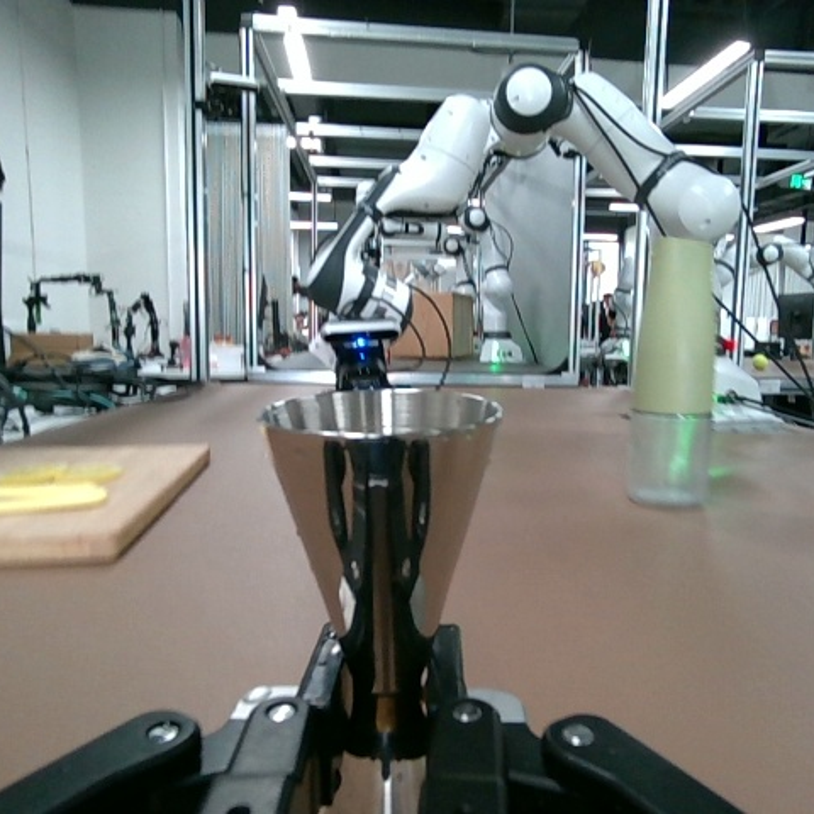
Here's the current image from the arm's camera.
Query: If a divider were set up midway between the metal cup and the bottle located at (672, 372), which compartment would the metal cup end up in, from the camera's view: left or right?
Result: Left.
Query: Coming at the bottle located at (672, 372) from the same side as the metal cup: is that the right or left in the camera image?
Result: Left.
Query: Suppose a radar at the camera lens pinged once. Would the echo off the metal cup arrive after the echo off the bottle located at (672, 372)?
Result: No.
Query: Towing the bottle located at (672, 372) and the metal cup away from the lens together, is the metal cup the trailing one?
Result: Yes.
